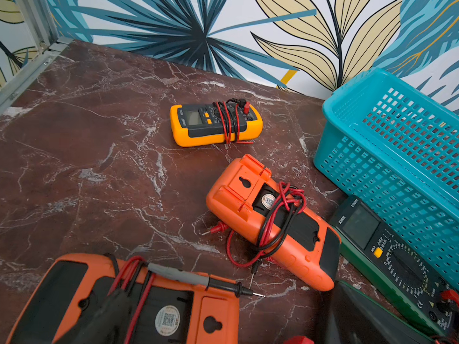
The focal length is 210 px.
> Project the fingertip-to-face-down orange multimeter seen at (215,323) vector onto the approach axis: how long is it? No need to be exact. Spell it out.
five centimetres
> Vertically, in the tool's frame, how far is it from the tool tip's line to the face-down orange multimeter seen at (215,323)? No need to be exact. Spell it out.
down eleven centimetres
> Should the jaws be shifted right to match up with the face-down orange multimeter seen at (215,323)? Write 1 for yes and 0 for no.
0
